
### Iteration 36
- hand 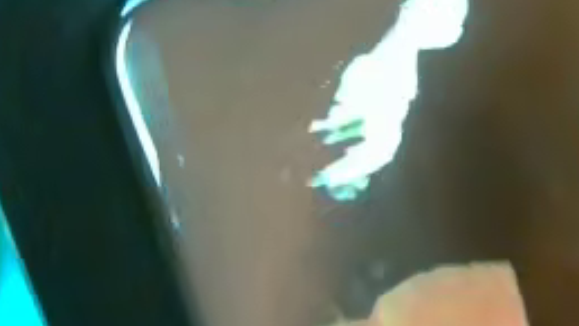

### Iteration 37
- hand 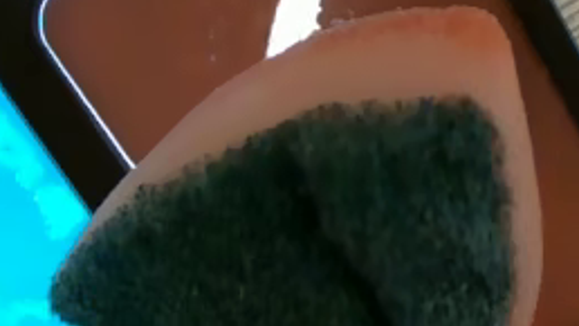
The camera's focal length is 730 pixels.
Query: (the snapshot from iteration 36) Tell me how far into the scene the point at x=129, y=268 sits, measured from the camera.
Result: 17.1 cm.
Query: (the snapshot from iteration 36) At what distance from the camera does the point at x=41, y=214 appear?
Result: 15.1 cm.
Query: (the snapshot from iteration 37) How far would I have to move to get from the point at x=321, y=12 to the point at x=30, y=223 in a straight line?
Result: 15.2 cm.
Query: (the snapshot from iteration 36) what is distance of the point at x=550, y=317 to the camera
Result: 16.0 cm.
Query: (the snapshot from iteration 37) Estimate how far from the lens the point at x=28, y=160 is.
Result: 32.4 cm.
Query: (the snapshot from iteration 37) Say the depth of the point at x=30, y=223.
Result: 32.9 cm.
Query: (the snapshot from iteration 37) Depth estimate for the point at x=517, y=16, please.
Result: 29.1 cm.
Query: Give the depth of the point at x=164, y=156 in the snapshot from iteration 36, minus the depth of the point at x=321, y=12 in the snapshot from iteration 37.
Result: -12.6 cm.
